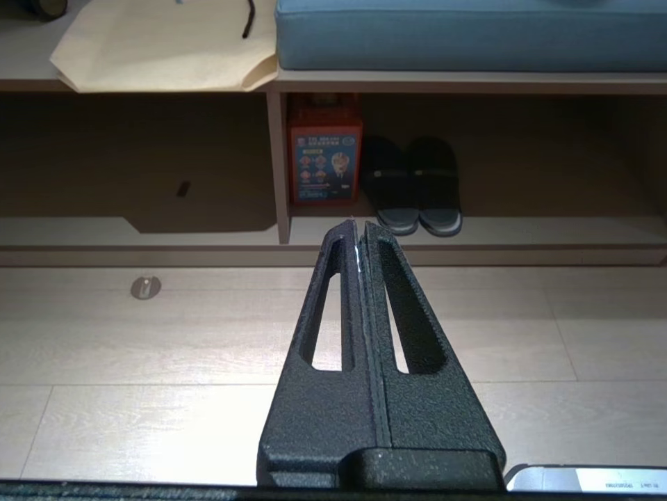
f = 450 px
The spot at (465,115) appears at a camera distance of 116.0 centimeters.
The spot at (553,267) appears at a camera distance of 97.3 centimeters.
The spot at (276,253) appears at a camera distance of 90.9 centimeters.
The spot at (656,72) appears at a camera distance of 65.7 centimeters.
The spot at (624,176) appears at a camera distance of 104.3 centimeters.
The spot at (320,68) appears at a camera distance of 63.1 centimeters.
